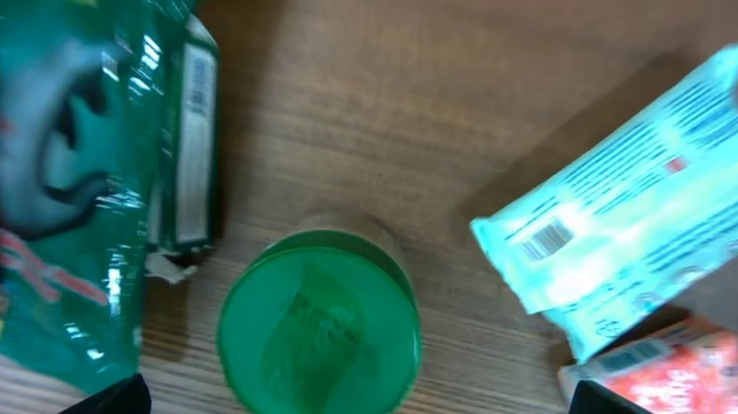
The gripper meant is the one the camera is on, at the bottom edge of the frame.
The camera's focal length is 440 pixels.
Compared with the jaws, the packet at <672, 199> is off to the right.
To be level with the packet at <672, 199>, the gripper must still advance 4 in.
